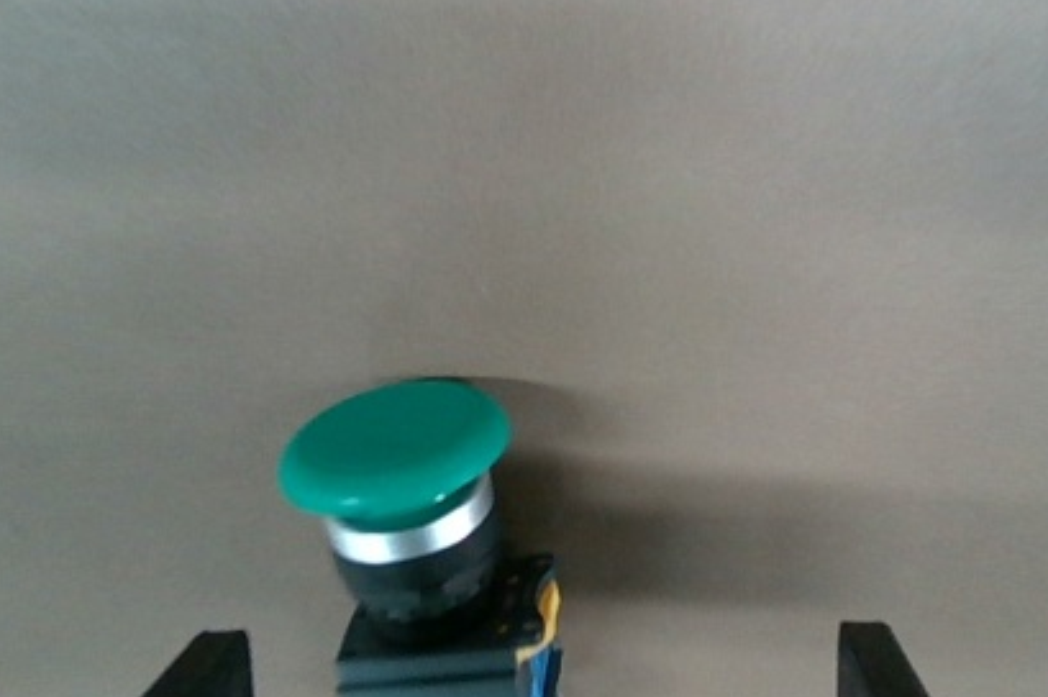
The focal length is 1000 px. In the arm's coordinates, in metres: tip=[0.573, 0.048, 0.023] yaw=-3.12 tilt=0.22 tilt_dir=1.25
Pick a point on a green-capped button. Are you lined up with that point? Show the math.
Green-capped button: pixel (385, 459)
Where the gripper would land: (568, 558)
Offset right in the picture ~ -0.027 m
Offset up in the picture ~ 0.031 m
Picture right, in the arm's axes = (cos(yaw), sin(yaw)) = (cos(-3.12), sin(-3.12)) = (-1.000, -0.022)
Picture up, in the arm's axes = (-sin(yaw), cos(yaw)) = (0.022, -1.000)
Move = offset right * picture right + offset up * picture up = -0.027 * (-1.000, -0.022) + 0.031 * (0.022, -1.000) = (0.028, -0.030) m
New position = tip + move = (0.573, 0.048) + (0.028, -0.030) = (0.601, 0.018) m
Length of the move = sqrt(0.028**2 + (-0.030)**2) = 0.041 m
Lined up (within 0.02 m)? 0.041 >= 0.02, so no
